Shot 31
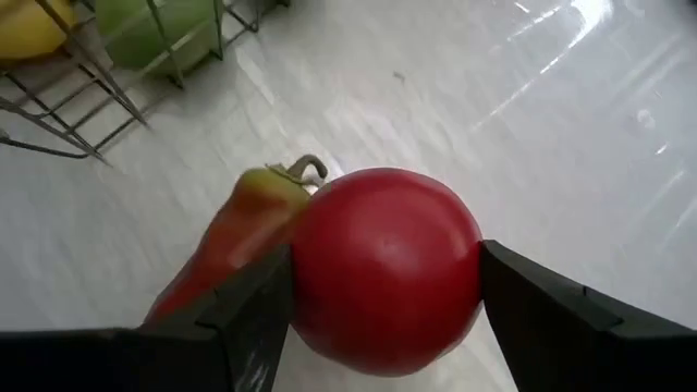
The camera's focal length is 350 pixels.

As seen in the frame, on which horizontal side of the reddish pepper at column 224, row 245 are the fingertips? right
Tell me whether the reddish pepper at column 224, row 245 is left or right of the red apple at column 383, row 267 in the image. left
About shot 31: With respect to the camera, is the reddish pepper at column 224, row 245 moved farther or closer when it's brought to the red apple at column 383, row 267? closer
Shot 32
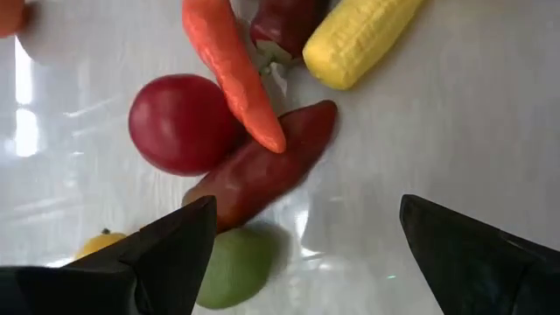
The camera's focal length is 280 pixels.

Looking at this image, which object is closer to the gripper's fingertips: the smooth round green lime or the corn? smooth round green lime
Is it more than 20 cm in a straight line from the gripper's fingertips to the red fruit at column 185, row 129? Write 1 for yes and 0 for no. 0
